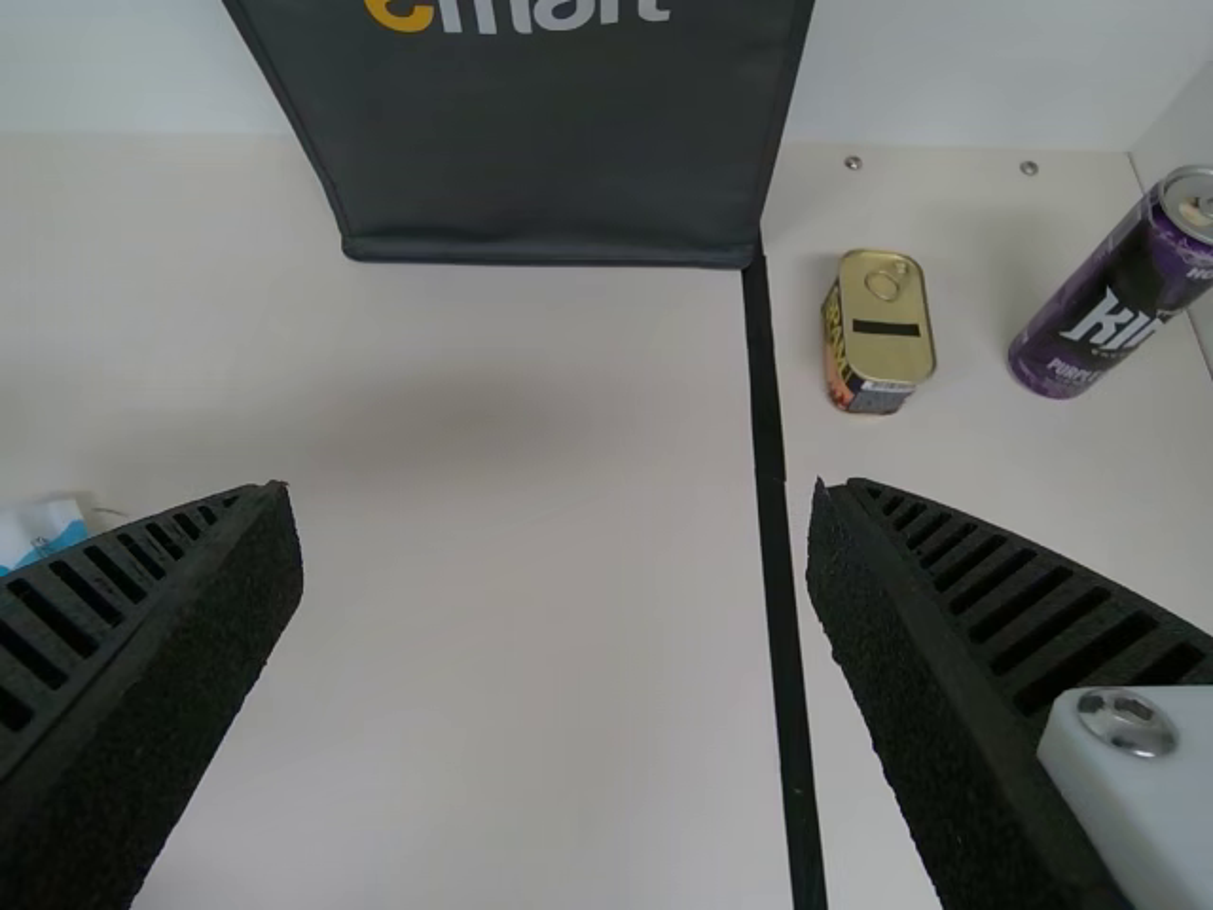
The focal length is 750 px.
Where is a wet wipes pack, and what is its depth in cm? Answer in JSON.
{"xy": [35, 529], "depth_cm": 45.4}
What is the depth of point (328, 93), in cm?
42.0
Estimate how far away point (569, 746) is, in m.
0.406
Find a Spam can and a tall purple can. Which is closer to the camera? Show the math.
Spam can: at (874, 311), depth: about 47.5 cm
Tall purple can: at (1151, 266), depth: about 38.9 cm
Comparison: 38.9 < 47.5
Answer: tall purple can
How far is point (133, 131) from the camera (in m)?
0.596
